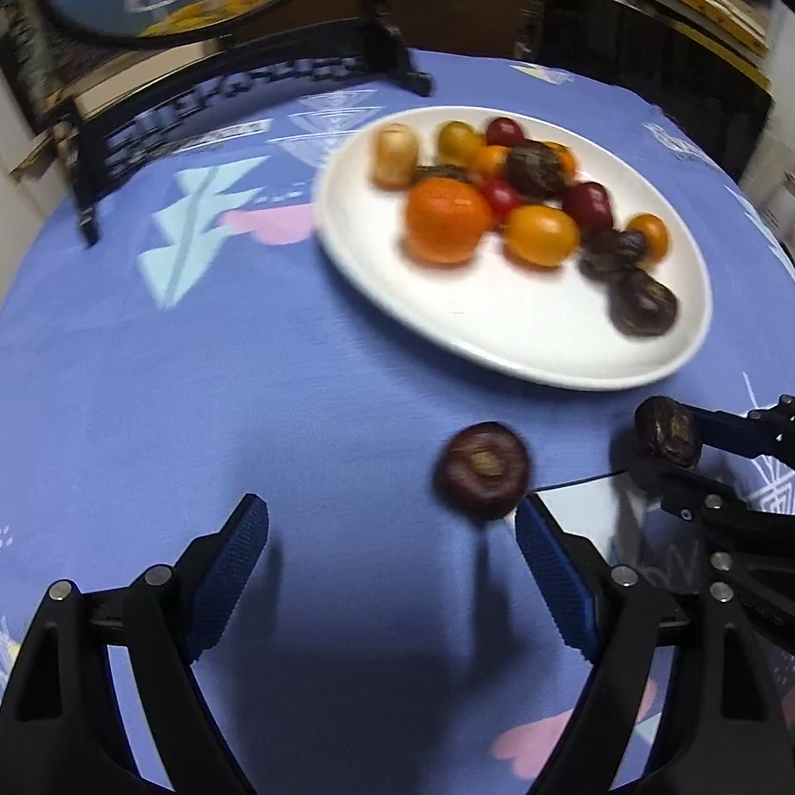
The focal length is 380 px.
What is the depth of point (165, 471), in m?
0.16
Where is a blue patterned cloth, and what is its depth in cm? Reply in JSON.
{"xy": [180, 366], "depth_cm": 18.3}
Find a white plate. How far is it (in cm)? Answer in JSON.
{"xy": [533, 326], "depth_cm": 18.1}
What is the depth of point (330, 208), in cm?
17.8
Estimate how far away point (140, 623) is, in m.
0.05
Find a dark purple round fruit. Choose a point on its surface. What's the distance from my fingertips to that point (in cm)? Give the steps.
Where the fingertips would meet: pixel (389, 499), depth ≈ 13.1 cm
Dark purple round fruit: pixel (482, 473), depth ≈ 14.3 cm
Ahead = object depth - fingertip depth = 14.3 - 13.1 = 1.2 cm
Right of the fingertips ≈ 3.6 cm
Down from the fingertips ≈ -0.6 cm
Straight-line distance = √(ahead² + right² + down²) = √(1.2² + 3.6² + (-0.6)²) = 3.8 cm
